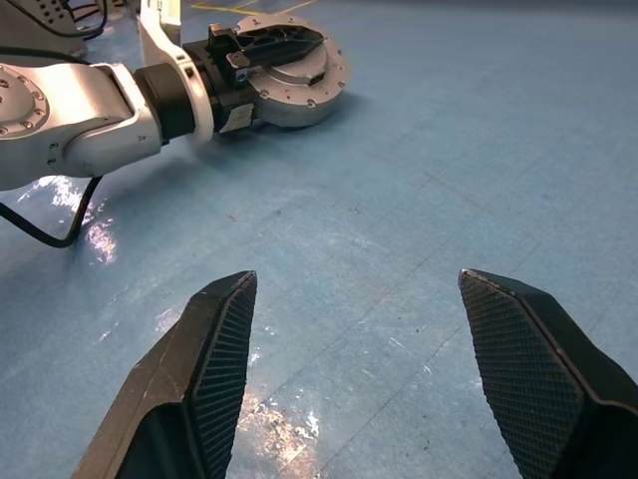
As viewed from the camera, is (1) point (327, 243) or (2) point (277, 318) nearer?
(2) point (277, 318)

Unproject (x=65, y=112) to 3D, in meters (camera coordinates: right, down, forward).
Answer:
(-0.138, -0.070, 0.220)

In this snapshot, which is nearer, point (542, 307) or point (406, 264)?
point (542, 307)

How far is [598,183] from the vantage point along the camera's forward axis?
0.795 feet

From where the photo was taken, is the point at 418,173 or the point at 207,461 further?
the point at 418,173

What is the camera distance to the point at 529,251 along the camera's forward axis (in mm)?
212

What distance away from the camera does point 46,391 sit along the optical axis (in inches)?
7.87

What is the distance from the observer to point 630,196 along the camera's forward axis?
23.0cm

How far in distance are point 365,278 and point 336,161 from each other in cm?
12.1

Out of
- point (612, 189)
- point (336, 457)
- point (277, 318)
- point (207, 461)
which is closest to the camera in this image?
point (207, 461)

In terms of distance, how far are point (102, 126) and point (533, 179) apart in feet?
0.893

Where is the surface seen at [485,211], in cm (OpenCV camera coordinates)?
(10.6, -1.6, 24.1)

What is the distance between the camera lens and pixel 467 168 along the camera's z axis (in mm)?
274

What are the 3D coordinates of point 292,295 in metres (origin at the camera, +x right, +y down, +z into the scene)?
(-0.011, 0.033, 0.218)

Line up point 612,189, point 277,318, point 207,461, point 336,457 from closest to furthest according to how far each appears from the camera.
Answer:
point 207,461
point 336,457
point 277,318
point 612,189

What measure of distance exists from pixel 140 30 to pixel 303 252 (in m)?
0.196

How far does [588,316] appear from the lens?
0.587 ft

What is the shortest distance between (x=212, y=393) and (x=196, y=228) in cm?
21.6

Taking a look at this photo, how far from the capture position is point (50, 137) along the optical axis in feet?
0.710

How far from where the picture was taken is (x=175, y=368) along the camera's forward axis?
0.211ft

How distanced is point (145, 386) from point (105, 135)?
0.216m

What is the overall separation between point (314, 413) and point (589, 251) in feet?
0.541

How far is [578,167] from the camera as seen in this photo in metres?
0.256
